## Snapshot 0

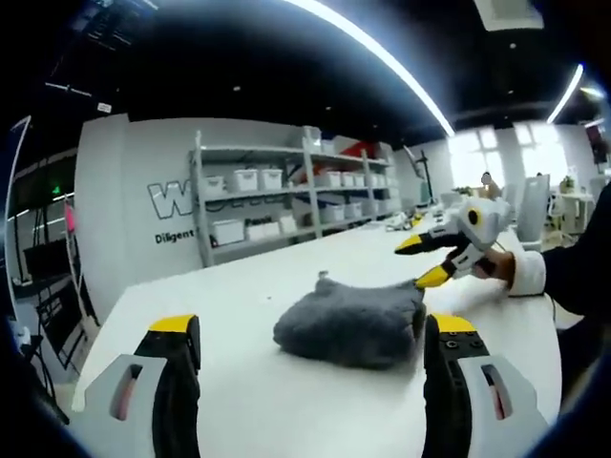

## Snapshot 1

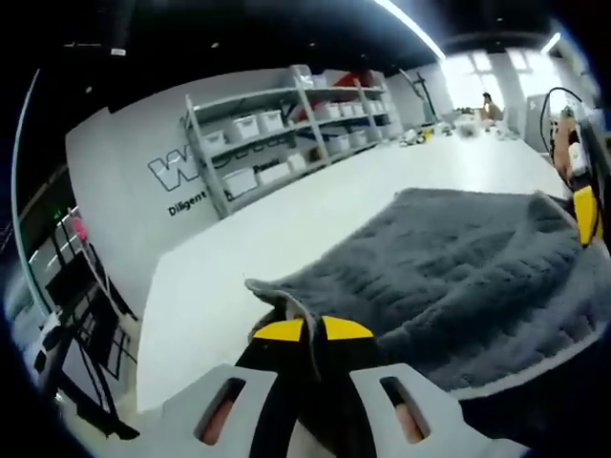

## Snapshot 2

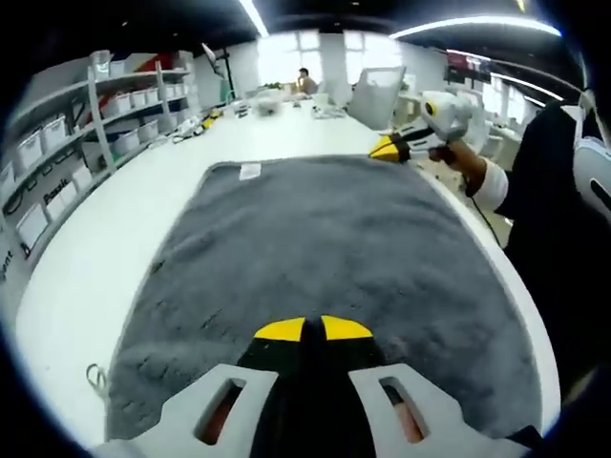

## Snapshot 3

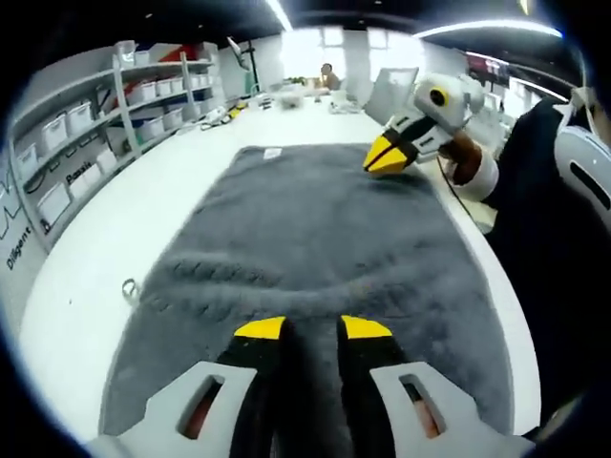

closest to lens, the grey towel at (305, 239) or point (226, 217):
grey towel at (305, 239)
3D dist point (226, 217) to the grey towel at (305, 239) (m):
0.11
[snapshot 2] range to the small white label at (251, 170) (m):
0.31
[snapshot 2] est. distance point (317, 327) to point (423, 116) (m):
0.36
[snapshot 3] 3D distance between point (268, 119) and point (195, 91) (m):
3.71
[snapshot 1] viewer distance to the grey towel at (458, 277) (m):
0.13
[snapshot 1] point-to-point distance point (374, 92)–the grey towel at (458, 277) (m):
4.74
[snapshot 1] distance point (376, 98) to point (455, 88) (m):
2.32
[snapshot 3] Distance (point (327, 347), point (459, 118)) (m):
0.28
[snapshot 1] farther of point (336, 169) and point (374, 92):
point (374, 92)
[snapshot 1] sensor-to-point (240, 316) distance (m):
0.22
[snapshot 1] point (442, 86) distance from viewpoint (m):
3.44
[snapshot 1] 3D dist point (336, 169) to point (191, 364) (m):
1.08
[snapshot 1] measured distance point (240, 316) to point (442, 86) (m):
6.17
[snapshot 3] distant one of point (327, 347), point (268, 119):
point (268, 119)
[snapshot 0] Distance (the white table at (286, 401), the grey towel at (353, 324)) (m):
0.12
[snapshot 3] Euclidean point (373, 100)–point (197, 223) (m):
1.24
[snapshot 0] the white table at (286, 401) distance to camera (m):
0.16
